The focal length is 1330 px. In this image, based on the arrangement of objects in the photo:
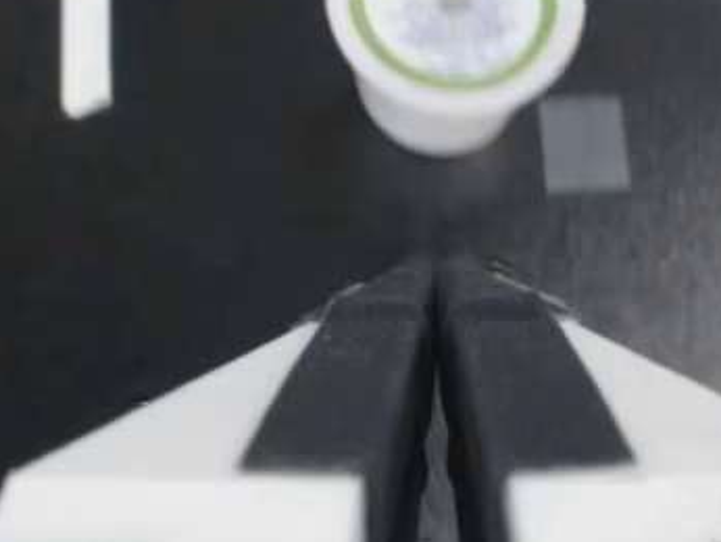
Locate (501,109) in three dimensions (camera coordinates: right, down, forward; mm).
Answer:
(26, -29, 240)

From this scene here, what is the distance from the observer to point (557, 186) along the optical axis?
0.279 meters

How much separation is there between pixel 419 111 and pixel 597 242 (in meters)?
0.059

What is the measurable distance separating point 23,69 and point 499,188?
0.332 ft

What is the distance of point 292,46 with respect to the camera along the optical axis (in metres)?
0.283

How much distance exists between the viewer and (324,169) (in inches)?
10.89

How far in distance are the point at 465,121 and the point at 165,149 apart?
2.53 inches

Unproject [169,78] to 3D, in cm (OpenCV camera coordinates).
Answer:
(-4.0, -4.0, 28.0)

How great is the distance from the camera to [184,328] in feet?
0.879

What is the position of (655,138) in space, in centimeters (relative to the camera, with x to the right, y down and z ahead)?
(6.4, -2.9, 28.3)

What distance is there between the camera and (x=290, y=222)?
0.274 metres

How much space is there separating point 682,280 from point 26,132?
0.139 m

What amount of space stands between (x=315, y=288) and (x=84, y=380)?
4.8cm

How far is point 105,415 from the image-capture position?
0.264 metres

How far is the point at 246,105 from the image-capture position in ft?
0.916

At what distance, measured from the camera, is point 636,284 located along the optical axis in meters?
0.275

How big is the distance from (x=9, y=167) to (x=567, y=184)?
0.115m

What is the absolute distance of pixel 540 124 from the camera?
0.925 ft
